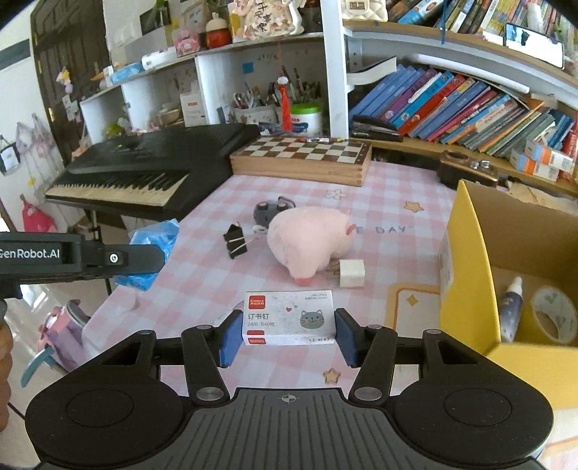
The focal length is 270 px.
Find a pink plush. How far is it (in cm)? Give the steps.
Pixel: (311, 235)
Edge pixels: (278, 261), (339, 210)
Apparent size = √((339 − 278)² + (261 − 210)²) = 80 px
True size ≈ 9.5 cm
Distance = focal length × true size ÷ apparent size = 270 × 9.5 ÷ 80 = 32.1 cm
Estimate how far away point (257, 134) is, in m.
0.670
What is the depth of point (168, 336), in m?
0.283
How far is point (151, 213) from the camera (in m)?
0.519
